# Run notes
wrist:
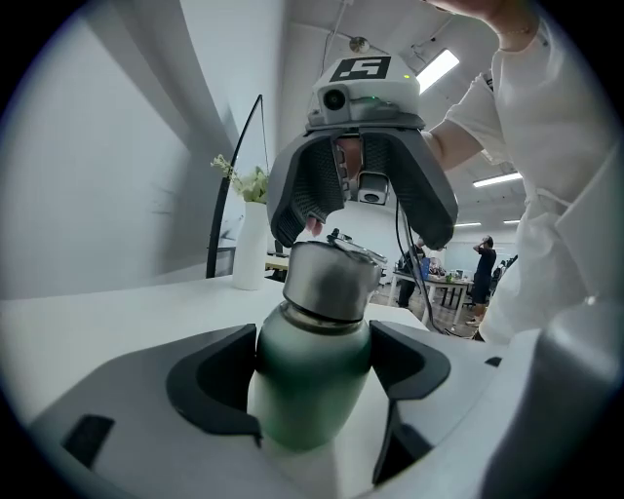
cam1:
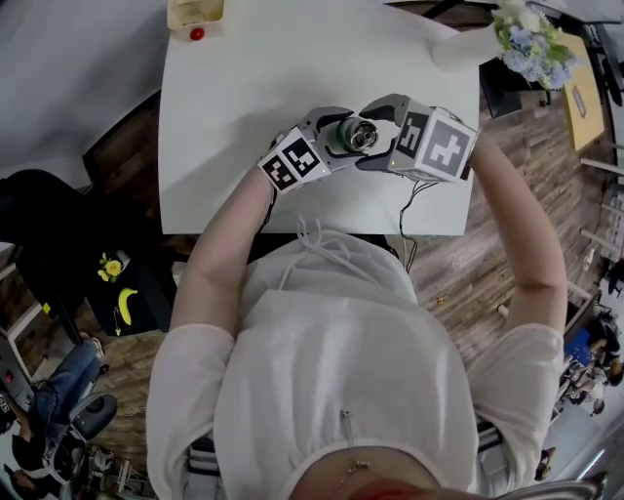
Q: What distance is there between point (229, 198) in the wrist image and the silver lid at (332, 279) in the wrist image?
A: 28.3 inches
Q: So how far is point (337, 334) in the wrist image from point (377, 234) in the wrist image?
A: 204.2 inches
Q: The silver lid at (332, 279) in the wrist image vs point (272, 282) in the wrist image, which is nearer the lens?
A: the silver lid at (332, 279) in the wrist image
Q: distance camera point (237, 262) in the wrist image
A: 15.2 inches
